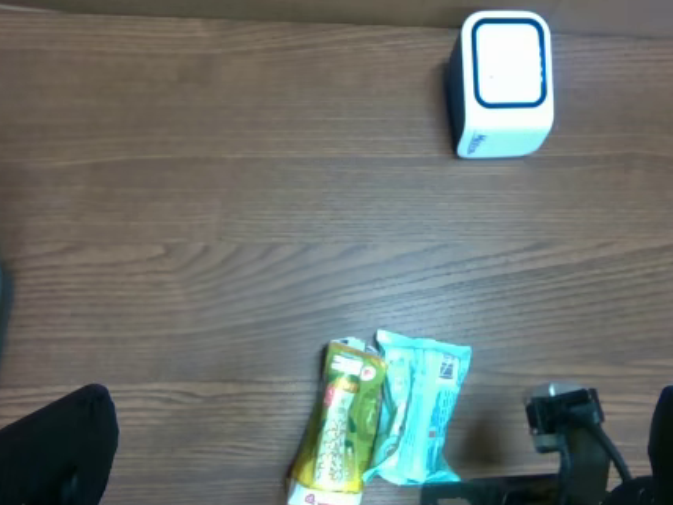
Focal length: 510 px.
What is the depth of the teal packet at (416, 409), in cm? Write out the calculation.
Physical size ≈ 12.0 cm
Edges: (409, 484), (424, 339)
Size in the image = √((424 - 409)² + (484 - 339)²) = 146 px
Depth = focal length · physical size / size in the image = 510 · 12.0 / 146 = 41.9 cm
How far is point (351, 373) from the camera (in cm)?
41.1
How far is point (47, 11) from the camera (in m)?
0.528
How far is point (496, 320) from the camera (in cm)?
48.5
